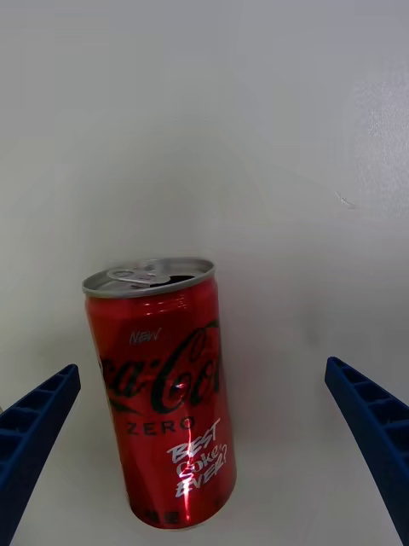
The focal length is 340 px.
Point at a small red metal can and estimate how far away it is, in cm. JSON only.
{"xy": [167, 397], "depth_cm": 11.8}
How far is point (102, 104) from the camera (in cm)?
14.9
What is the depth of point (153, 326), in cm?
11.2
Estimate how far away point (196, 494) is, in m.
0.129
